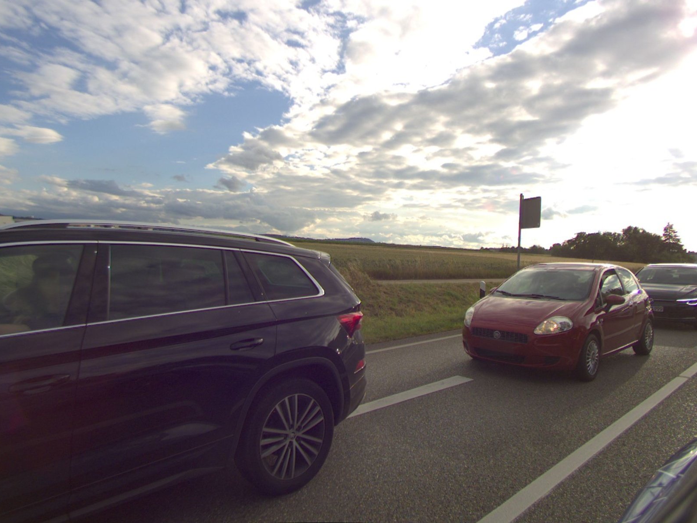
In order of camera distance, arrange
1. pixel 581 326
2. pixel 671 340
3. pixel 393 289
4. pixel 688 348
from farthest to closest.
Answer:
1. pixel 393 289
2. pixel 671 340
3. pixel 688 348
4. pixel 581 326

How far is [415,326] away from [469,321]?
117 inches

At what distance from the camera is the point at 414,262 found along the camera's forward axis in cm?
2453

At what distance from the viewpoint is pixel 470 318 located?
6312 millimetres

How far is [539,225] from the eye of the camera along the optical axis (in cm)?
1482

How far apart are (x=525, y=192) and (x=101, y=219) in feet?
49.5

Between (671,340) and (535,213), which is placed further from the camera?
(535,213)

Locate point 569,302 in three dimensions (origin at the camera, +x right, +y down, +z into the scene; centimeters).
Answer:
(283, 50, 574)

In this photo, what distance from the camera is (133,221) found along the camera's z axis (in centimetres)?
236

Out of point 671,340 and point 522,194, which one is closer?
point 671,340

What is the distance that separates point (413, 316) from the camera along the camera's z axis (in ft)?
40.9

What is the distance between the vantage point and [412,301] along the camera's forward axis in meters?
14.4

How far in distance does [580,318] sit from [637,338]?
212 cm

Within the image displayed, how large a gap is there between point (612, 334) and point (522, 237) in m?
9.64

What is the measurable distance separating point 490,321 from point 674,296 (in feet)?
22.2

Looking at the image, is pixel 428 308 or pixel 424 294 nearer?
pixel 428 308

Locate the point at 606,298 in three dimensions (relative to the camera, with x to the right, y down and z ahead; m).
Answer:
(3.45, 0.48, 6.02)

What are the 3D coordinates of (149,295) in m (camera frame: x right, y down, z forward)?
(-1.12, 0.18, 2.36)

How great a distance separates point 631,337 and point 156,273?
6.89m

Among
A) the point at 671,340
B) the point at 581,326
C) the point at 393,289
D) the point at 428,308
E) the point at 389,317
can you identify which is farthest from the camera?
the point at 393,289

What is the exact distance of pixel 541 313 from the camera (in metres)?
5.61

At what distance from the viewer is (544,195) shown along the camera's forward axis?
48.3 feet

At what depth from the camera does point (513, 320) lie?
18.6ft
